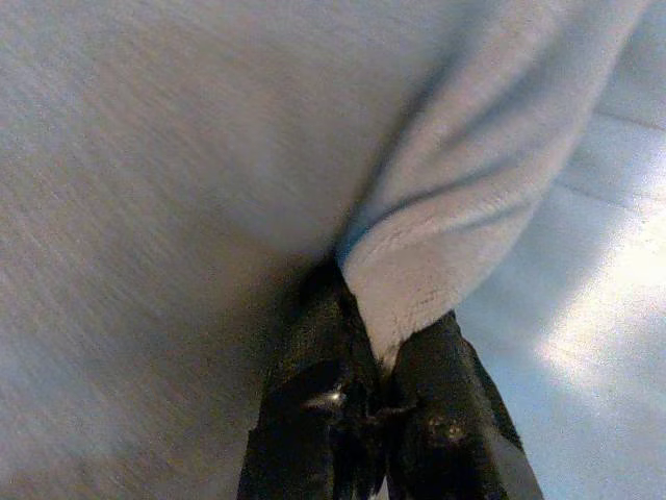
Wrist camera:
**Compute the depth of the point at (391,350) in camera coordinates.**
6.6 cm

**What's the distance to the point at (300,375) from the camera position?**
6.3 cm

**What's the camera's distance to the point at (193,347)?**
7.0 cm

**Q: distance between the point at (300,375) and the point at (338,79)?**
4.4 cm

